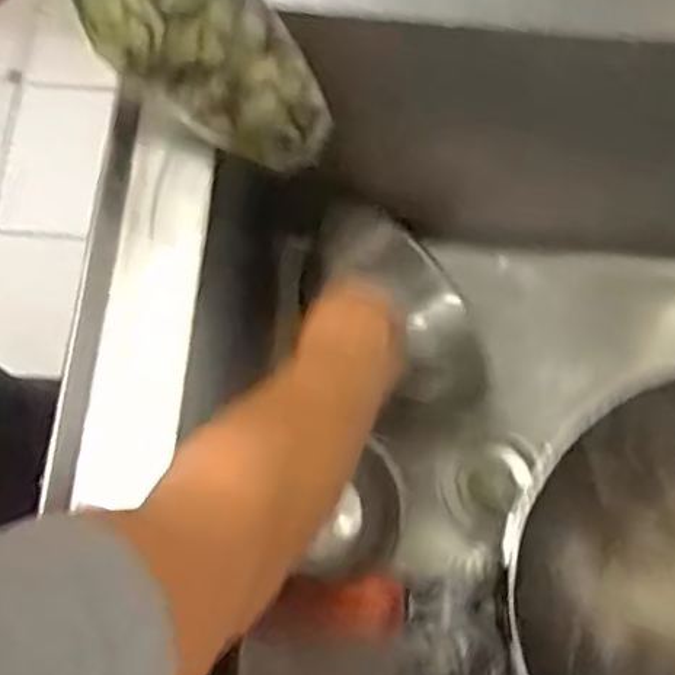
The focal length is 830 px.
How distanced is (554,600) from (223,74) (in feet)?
1.22

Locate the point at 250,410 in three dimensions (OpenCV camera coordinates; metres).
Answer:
(-0.046, 0.039, 0.451)

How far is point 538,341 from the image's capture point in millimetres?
882

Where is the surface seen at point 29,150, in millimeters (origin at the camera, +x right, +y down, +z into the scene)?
(-580, -354, 1582)

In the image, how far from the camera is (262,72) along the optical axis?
0.46 meters

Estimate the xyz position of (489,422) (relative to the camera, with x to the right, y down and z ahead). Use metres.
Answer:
(0.159, 0.088, 0.867)

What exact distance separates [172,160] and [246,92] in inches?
3.09

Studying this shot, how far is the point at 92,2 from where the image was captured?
0.41 metres

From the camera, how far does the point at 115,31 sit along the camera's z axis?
0.41 m

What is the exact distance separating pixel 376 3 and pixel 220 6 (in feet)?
0.57

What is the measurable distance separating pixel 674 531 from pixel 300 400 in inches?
10.44

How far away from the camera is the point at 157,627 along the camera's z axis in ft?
0.91

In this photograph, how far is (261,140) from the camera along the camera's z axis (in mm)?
484

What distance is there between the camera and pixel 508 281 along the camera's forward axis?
0.88 metres

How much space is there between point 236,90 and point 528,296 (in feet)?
1.67

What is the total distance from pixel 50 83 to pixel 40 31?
11.2 cm

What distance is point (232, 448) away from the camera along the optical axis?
40.5cm

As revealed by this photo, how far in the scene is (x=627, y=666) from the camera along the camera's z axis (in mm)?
516
